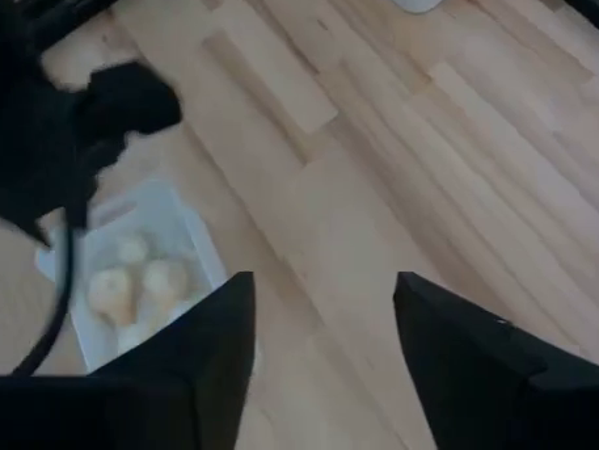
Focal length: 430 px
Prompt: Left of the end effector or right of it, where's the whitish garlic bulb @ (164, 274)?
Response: Left.

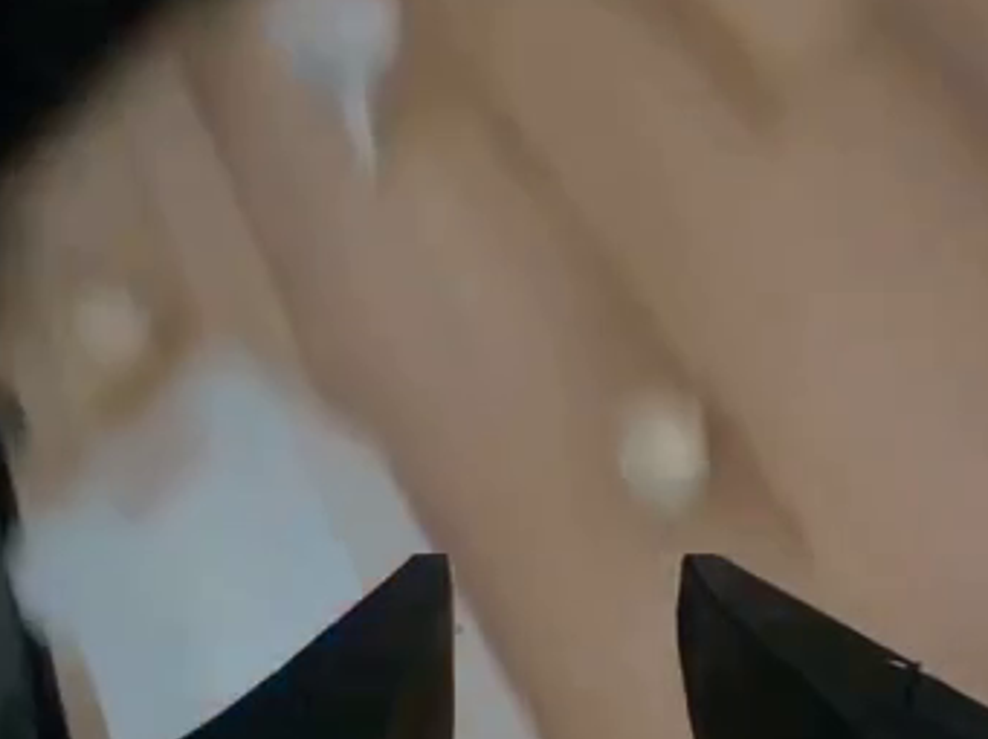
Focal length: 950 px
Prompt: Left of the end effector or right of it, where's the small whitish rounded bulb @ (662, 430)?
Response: Right.

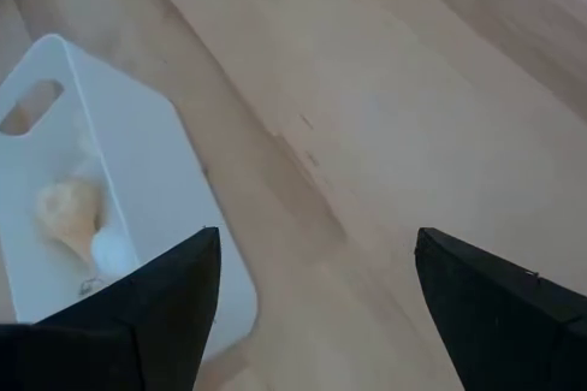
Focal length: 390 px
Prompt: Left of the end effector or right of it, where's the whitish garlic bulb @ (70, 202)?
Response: Left.

